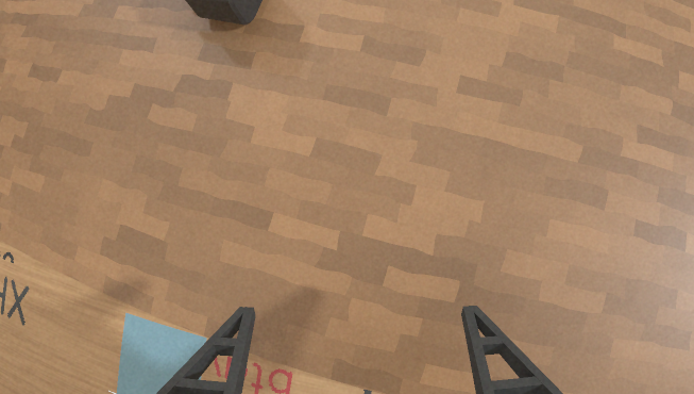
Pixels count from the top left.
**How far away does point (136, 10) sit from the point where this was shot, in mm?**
226

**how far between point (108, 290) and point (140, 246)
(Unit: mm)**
29

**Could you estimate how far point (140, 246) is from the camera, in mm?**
203

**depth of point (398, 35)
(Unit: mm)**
203

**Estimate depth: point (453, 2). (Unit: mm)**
203

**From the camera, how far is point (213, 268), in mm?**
197

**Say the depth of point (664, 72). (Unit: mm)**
184

